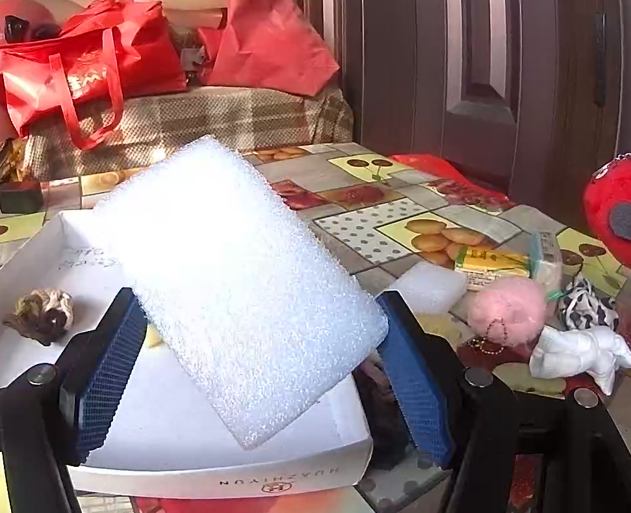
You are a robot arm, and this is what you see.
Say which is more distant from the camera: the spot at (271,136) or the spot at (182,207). the spot at (271,136)
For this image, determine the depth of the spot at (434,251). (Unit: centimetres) 42.5 centimetres
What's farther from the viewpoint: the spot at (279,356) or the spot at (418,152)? the spot at (418,152)
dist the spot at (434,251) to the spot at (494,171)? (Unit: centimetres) 53.8 centimetres
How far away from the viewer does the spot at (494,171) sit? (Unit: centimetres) 84.4 centimetres
